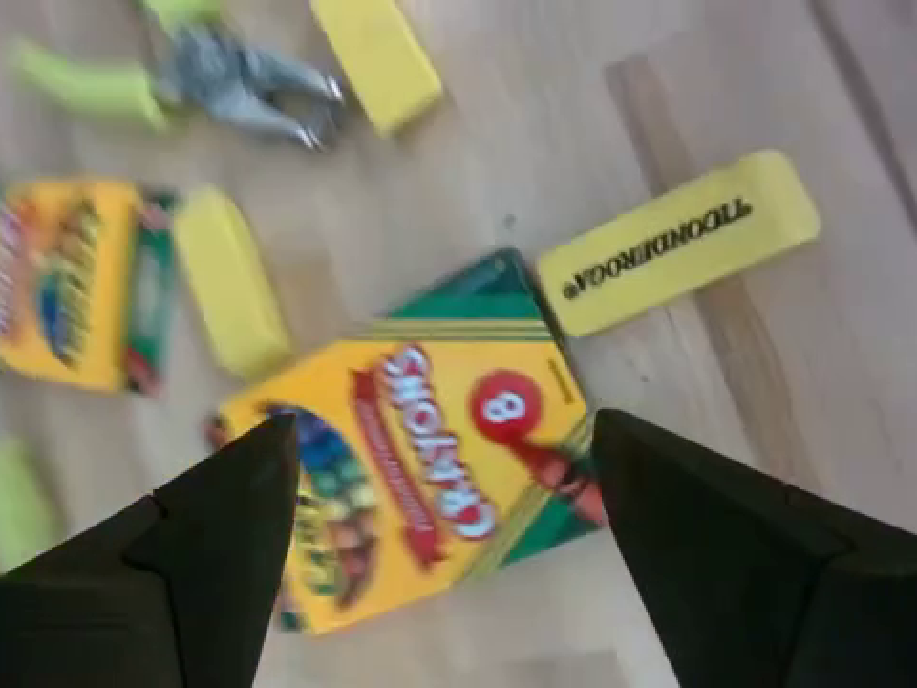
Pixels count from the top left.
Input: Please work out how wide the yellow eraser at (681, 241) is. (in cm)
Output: 2 centimeters
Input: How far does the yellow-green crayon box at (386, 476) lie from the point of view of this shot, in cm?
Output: 16 centimeters
